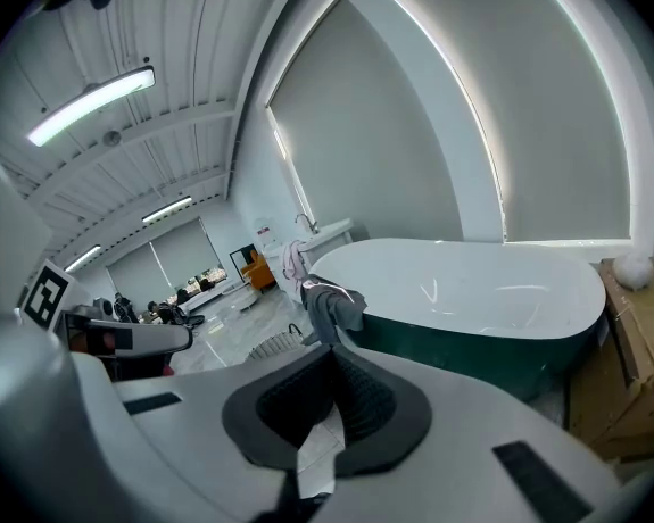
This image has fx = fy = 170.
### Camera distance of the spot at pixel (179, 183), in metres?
Around 2.86m.

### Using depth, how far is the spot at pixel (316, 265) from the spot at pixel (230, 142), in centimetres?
Around 294cm.

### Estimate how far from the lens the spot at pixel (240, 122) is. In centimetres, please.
Around 217cm.

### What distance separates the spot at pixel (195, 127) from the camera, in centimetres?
Around 179cm.

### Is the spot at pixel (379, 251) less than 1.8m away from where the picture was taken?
Yes.

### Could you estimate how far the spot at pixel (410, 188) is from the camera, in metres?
Around 1.03m.

